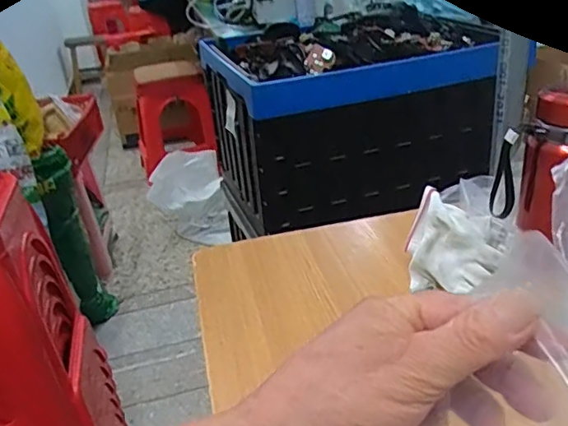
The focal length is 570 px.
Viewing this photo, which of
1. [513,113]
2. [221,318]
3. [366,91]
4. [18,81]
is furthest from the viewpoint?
[18,81]

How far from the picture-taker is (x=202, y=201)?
2.82 metres

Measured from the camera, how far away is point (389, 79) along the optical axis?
4.041 feet

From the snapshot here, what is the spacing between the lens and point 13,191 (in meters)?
1.21

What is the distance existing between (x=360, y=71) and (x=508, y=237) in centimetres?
65.9

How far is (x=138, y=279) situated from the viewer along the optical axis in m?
2.59

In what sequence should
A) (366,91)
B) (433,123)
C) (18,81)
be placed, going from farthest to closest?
(18,81) > (433,123) > (366,91)

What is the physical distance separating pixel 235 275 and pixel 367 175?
69.8 centimetres

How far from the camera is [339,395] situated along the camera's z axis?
23.3 cm

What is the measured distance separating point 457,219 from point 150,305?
74.15 inches

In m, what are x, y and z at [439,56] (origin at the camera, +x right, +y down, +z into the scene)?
(0.341, -0.345, 1.254)

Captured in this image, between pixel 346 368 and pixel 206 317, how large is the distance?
1.405ft

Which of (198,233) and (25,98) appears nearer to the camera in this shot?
(25,98)

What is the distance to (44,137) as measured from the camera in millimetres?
2165

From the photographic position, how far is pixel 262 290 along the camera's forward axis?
70.1cm

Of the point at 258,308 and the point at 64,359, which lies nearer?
the point at 258,308

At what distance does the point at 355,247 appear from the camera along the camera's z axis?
2.556 feet

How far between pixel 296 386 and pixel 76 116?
2502 millimetres

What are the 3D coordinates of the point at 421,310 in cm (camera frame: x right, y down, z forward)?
(6.4, 4.5, 26.4)

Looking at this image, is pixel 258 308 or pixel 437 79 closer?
pixel 258 308

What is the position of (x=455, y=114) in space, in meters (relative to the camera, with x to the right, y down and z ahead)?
(0.414, -0.237, 1.376)

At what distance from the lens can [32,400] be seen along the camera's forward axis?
1.08 meters

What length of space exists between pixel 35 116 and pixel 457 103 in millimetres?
1482
